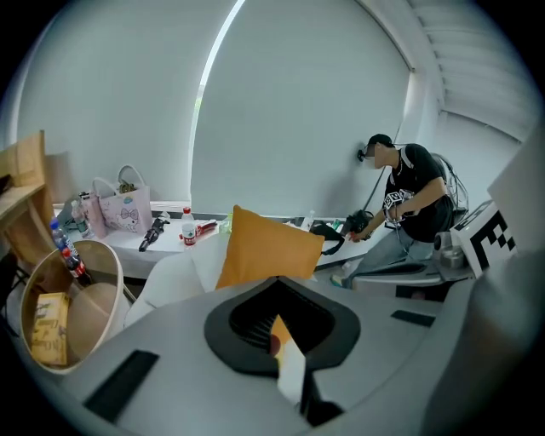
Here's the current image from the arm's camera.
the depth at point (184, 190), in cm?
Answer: Approximately 67.9 cm
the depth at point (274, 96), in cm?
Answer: Approximately 50.8 cm
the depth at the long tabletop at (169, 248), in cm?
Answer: Approximately 52.9 cm
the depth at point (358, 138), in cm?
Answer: Approximately 81.0 cm
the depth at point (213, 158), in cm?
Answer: Approximately 57.6 cm
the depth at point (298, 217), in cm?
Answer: Approximately 101.1 cm
